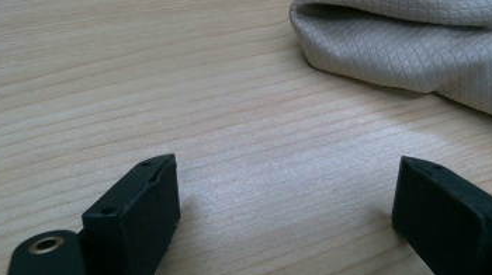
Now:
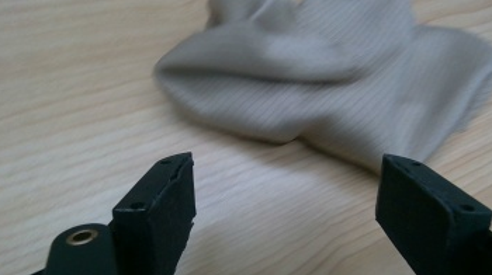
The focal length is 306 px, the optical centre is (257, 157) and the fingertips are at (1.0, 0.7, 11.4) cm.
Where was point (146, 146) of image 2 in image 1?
[269, 88]
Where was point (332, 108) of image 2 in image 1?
[487, 56]
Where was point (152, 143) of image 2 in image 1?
[275, 86]
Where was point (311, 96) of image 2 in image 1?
[462, 41]
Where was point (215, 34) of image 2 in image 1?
out of view
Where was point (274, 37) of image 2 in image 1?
out of view
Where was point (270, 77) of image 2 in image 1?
[416, 20]
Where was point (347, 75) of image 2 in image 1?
out of view
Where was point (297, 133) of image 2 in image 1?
[436, 85]
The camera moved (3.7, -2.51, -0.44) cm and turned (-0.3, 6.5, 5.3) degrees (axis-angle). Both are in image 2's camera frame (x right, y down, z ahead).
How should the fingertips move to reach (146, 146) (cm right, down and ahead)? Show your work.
In image 1: (269, 88)
Lens distortion: small
Corrected for the turn = (269, 88) rotated by (0.3, -6.5, -5.3) degrees = (228, 87)
Parallax in x = 228 - 146 = 82 px
Pixels from centre = 228 - 257 = -29 px
Depth = (focal length · move right - pixels from centre · move ahead) / parallax = (306 · 3.7 - (-29) · (-0.44)) / 82 = (1132.2 - 12.76) / 82 = 1119.44 / 82 = 13.7 cm
Right of the camera = (x - centre x) · depth / focal length = (146 - 257) · 13.7 / 306 = -5.0 cm
Down from the camera = (y - centre y) · depth / focal length = (146 - 157) · 13.7 / 306 = -0.5 cm
Offset = (right, down, depth) - fingertips = (-5.0, -0.5, 13.7) - (1.0, 0.7, 11.4) = (-6.0, -1.2, 2.3) cm
Between the fingers? no
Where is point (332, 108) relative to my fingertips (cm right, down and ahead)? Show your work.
In image 1: (487, 56)
Lens distortion: small
Corrected for the turn = (487, 56) rotated by (0.3, -6.5, -5.3) degrees = (428, 44)
Parallax in x = 428 - 332 = 96 px
Pixels from centre = 428 - 257 = 171 px
Depth = (focal length · move right - pixels from centre · move ahead) / parallax = (306 · 3.7 - 171 · (-0.44)) / 96 = (1132.2 - (-75.24)) / 96 = 1207.44 / 96 = 12.6 cm
Right of the camera = (x - centre x) · depth / focal length = (332 - 257) · 12.6 / 306 = 3.1 cm
Down from the camera = (y - centre y) · depth / focal length = (108 - 157) · 12.6 / 306 = -2.0 cm
Offset = (right, down, depth) - fingertips = (3.1, -2.0, 12.6) - (1.0, 0.7, 11.4) = (2.1, -2.7, 1.2) cm
Between the fingers? no
